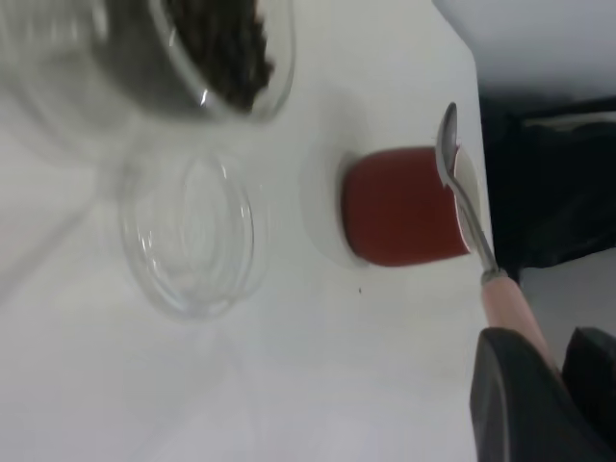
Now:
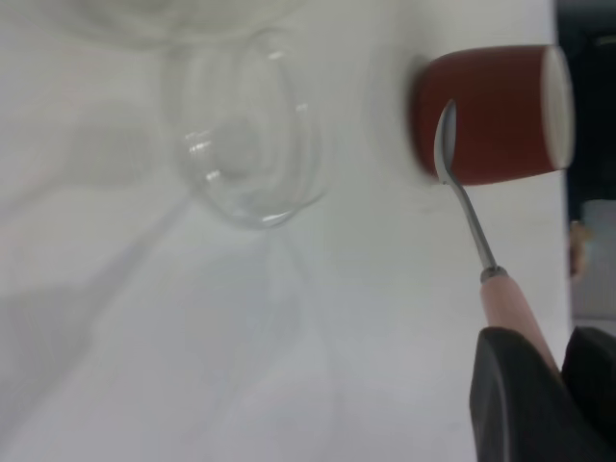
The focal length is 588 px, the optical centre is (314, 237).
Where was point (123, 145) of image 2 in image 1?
[74, 256]
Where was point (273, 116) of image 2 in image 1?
[212, 218]
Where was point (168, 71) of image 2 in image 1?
[117, 188]
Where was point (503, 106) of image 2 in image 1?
[419, 202]
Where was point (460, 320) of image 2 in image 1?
[394, 392]
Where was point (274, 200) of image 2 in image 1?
[213, 293]
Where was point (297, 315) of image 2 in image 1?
[234, 397]
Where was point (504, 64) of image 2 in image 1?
[419, 165]
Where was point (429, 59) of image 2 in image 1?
[358, 155]
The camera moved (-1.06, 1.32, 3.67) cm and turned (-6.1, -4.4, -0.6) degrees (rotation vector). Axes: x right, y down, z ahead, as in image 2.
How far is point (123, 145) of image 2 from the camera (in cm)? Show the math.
In image 1: (74, 256)
Lens distortion: small
Corrected for the turn = (74, 256) rotated by (6.1, 4.4, 0.6) degrees = (125, 191)
Shift in y = 191 − 145 = 46 px
Pixels from centre = 191 − 237 = -46 px
Depth = (focal length × move down − pixels from centre × move ahead) / shift = (588 × 1.32 − (-46) × 3.67) / 46 = (776.16 − (-168.82)) / 46 = 944.98 / 46 = 20.5 cm
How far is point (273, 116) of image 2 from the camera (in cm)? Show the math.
In image 1: (212, 218)
Lens distortion: small
Corrected for the turn = (212, 218) rotated by (6.1, 4.4, 0.6) degrees = (258, 155)
Shift in y = 155 − 116 = 39 px
Pixels from centre = 155 − 237 = -82 px
Depth = (focal length × move down − pixels from centre × move ahead) / shift = (588 × 1.32 − (-82) × 3.67) / 39 = (776.16 − (-300.94)) / 39 = 1077.1 / 39 = 27.6 cm
